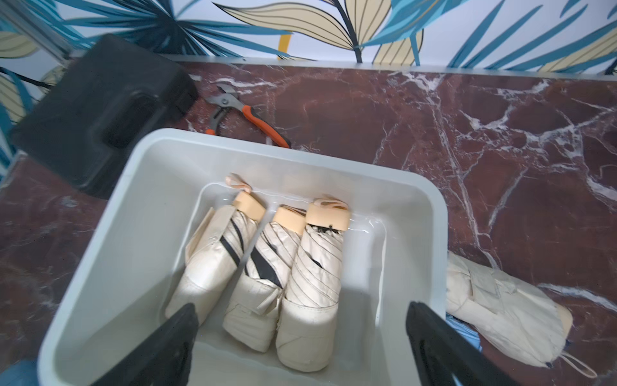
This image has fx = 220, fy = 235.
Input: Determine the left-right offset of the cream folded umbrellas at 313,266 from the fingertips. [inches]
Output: 0.4 inches right
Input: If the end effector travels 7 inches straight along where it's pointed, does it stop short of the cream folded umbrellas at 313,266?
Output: nope
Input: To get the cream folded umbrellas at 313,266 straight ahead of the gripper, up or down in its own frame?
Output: down
